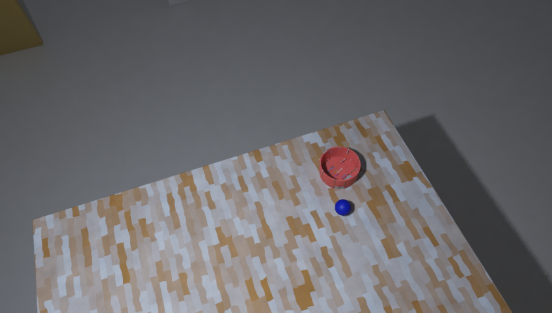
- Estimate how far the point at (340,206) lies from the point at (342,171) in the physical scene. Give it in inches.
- 5 in.
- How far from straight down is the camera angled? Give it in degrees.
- 33 degrees.
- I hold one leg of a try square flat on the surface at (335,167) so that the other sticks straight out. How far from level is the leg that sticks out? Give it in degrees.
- 90 degrees.
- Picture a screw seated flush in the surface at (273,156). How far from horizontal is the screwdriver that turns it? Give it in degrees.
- 90 degrees.
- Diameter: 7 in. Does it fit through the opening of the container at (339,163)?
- No.
